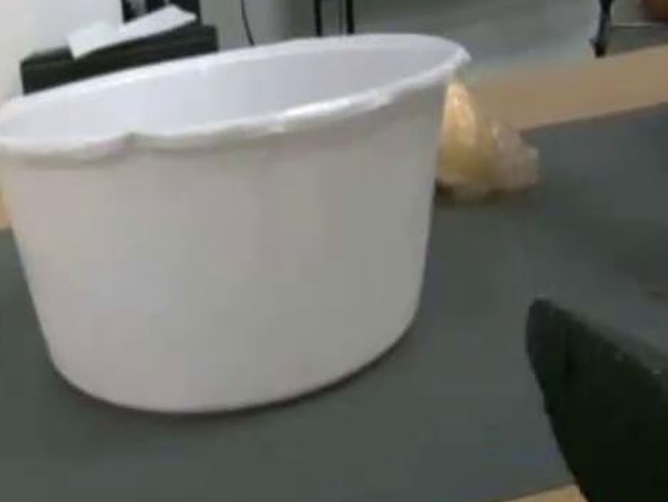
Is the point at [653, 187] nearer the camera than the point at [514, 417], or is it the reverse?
point at [514, 417]
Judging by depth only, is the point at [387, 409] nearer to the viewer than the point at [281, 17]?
Yes.
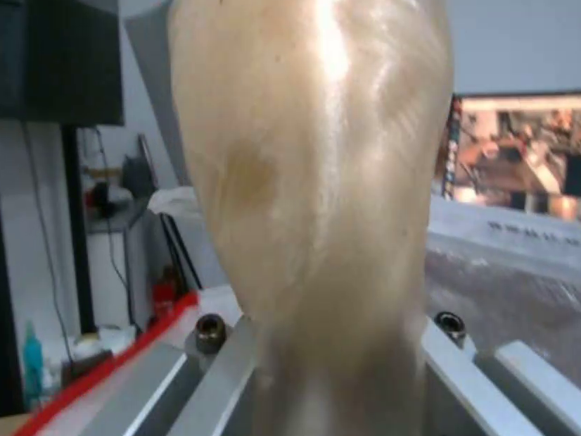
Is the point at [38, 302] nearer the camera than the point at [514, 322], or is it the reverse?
point at [514, 322]
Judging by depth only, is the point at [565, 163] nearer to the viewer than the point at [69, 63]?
No.
